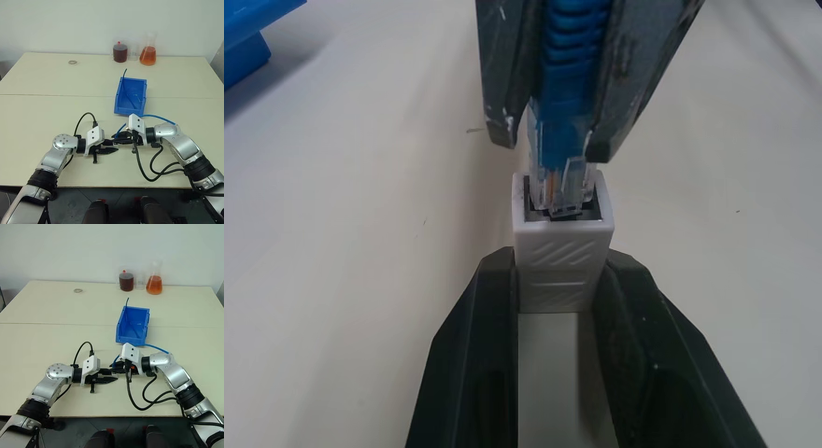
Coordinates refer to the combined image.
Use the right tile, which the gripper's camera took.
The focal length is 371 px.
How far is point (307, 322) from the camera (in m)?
0.100
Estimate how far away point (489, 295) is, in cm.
7.0
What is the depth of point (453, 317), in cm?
6.8
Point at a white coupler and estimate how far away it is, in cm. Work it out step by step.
Position in the image: (561, 256)
Edge pixels: (514, 243), (609, 241)
Size in pixels = √((609 − 514)² + (243 − 241)²) = 95 px
Physical size ≈ 1.9 cm
Distance from the camera = focal length × physical size ÷ size in pixels = 371 × 1.9 ÷ 95 = 7.4 cm
